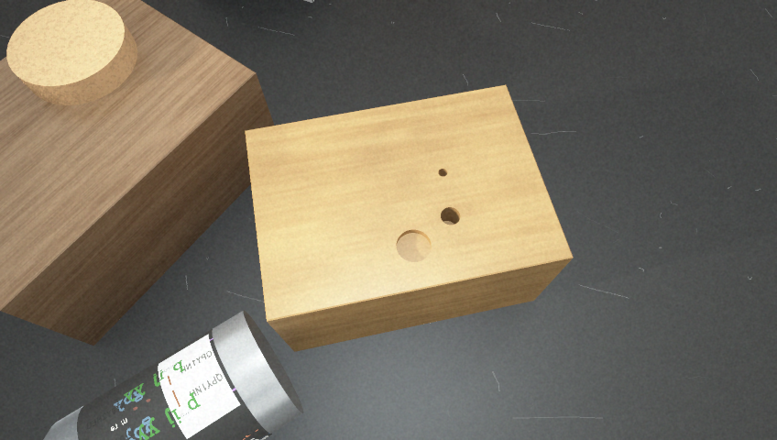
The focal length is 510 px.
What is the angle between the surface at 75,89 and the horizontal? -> 90 degrees
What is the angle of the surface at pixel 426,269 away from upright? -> 90 degrees
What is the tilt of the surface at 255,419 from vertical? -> 38 degrees
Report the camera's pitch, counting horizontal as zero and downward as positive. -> 65 degrees
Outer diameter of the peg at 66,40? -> 5 cm
